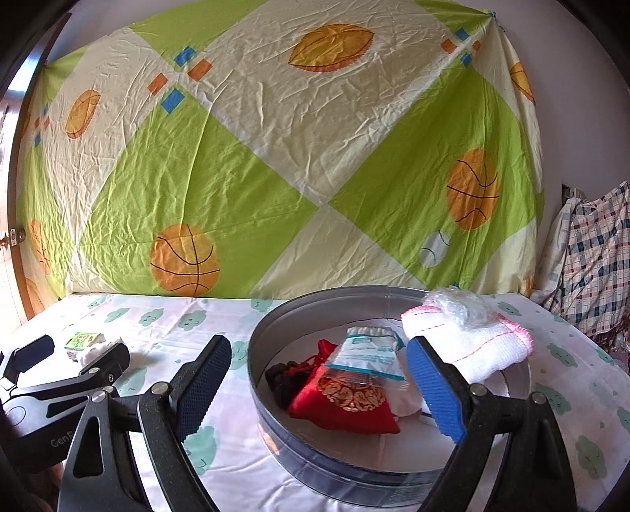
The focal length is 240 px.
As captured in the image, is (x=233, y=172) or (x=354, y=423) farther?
(x=233, y=172)

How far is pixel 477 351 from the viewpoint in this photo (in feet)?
0.54

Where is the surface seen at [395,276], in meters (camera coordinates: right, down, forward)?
(0.145, 0.010, 0.434)

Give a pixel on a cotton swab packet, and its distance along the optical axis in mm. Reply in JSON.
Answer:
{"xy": [366, 355], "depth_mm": 182}

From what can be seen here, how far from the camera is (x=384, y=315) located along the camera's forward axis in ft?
1.12

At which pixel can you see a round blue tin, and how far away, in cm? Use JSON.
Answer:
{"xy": [272, 429], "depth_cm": 12.6}

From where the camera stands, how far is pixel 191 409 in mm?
69

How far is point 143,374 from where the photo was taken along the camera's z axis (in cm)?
21.9

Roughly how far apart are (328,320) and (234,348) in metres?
0.13

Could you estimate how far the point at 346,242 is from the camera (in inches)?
16.32

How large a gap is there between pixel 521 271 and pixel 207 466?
2.012 ft

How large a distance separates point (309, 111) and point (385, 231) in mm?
241

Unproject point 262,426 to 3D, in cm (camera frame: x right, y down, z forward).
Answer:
(-4.0, 11.1, 14.5)

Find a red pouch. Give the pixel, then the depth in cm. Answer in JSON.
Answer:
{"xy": [347, 402], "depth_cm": 15.1}

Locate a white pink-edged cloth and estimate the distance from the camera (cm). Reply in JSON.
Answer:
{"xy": [469, 347], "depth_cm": 17.2}

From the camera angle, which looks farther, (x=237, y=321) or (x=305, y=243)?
(x=305, y=243)

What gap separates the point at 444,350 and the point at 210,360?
18.8 cm

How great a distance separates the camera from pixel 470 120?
33.5cm

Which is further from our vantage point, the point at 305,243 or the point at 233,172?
the point at 305,243

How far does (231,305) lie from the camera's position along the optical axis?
41.0 cm

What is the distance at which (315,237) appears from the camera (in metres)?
0.40
